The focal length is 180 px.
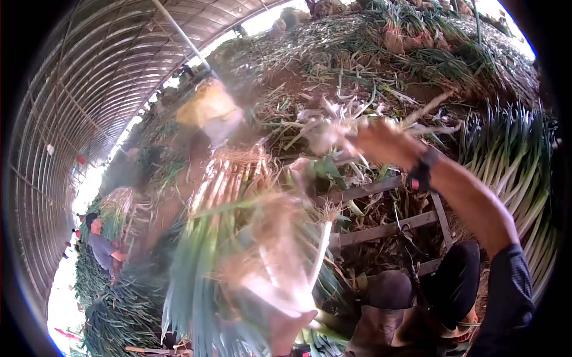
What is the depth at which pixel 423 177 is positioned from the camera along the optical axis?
23.3 cm

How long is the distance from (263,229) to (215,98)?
1.364 m

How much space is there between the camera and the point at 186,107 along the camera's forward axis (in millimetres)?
1369

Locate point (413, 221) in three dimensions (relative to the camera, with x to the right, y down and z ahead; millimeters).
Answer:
(422, 119, 492)

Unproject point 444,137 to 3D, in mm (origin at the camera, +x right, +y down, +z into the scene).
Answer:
(955, -294, 766)

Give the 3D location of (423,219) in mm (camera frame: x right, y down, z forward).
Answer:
(464, 113, 483)

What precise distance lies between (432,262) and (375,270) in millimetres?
290

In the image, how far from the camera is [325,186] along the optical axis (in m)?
1.011

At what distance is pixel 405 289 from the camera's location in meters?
0.289

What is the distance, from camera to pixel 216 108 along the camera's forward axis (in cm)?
146.6

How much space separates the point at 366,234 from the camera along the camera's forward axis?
543 mm

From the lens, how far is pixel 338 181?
76.6 centimetres

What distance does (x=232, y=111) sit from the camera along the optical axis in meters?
1.643

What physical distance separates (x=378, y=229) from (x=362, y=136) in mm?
353

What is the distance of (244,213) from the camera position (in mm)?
637
